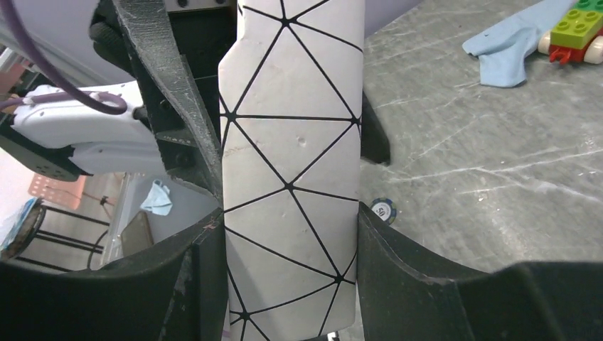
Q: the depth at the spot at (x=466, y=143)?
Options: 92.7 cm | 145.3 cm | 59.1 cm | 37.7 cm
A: 37.7 cm
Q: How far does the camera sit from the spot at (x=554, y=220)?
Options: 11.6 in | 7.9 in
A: 11.6 in
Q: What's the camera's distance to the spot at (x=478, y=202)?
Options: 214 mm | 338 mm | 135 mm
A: 338 mm
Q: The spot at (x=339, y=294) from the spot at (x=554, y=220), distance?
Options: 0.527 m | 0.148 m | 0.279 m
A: 0.279 m
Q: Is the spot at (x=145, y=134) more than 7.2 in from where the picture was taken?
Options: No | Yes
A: Yes
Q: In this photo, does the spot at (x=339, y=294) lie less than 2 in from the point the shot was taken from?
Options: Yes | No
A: No
